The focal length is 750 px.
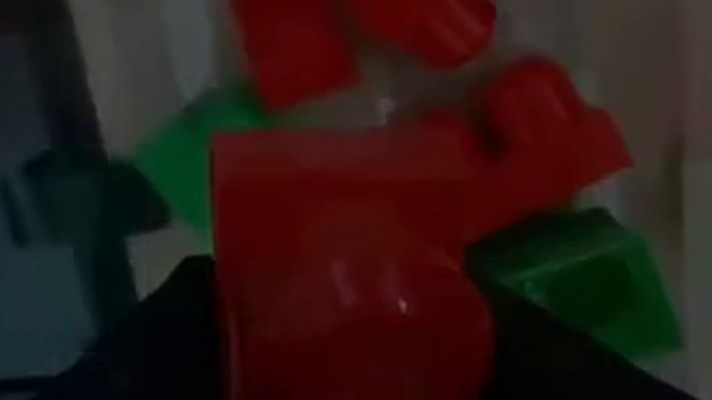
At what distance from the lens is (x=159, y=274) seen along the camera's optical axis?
27.8 centimetres

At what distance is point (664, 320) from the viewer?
20.3cm

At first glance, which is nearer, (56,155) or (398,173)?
(398,173)

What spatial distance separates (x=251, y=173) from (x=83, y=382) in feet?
0.104

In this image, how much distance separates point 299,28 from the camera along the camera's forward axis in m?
0.212

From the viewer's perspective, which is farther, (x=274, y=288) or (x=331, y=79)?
(x=331, y=79)

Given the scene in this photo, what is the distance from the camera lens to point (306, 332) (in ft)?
0.265

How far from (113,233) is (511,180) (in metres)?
0.145

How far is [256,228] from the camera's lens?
8.8 cm

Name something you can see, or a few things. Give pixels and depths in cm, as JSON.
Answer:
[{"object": "red block", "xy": [341, 329], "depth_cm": 8.0}]

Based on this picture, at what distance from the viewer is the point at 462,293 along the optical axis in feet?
0.275

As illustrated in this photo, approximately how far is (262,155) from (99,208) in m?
0.194

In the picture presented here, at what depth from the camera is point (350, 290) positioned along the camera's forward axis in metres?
0.080

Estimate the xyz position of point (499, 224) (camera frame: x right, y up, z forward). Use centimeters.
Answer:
(4.1, -0.7, 22.5)

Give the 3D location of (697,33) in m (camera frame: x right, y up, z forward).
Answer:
(0.107, 0.053, 0.249)

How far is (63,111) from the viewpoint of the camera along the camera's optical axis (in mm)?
255

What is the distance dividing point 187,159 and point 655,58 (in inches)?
6.06

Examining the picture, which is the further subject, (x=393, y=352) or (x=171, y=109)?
(x=171, y=109)
